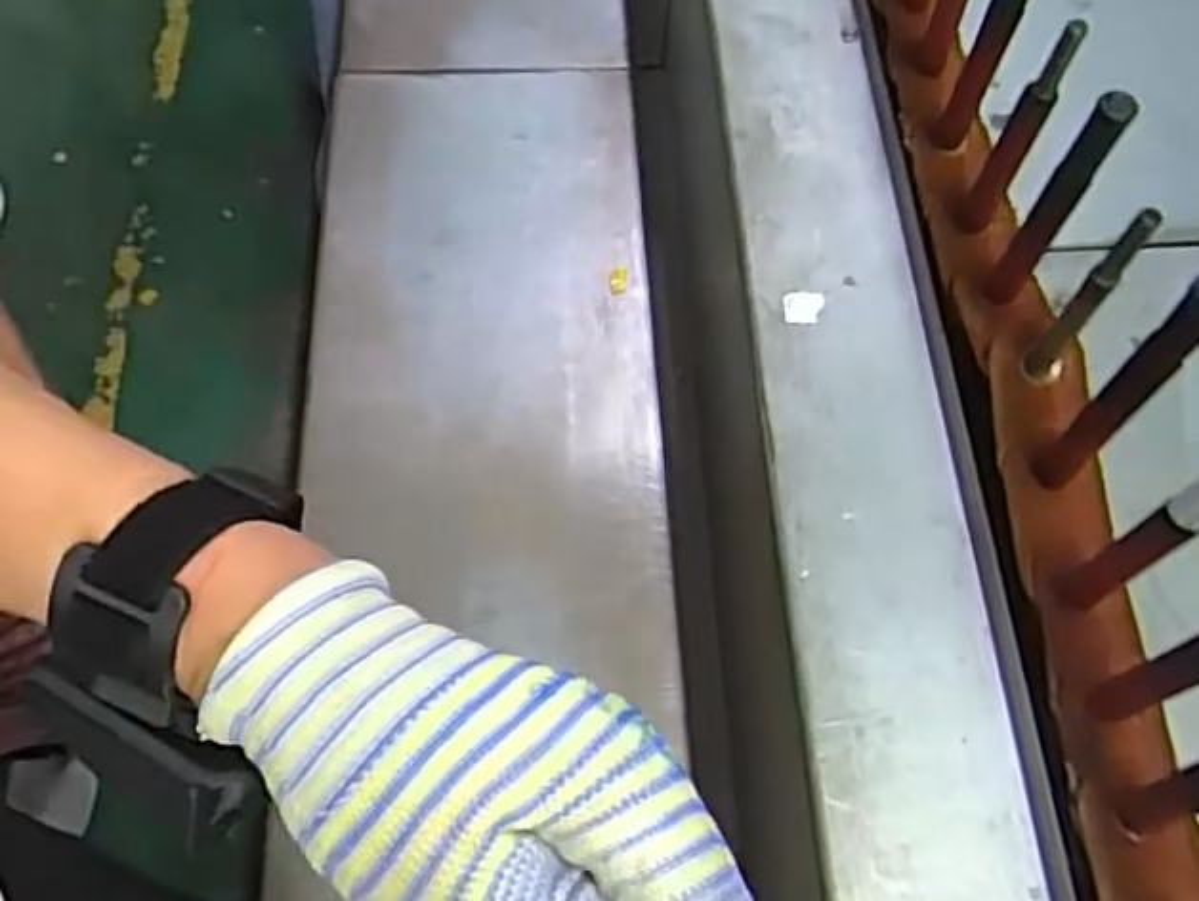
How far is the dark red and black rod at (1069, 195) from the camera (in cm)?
47.8
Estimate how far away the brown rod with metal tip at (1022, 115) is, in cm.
50.8
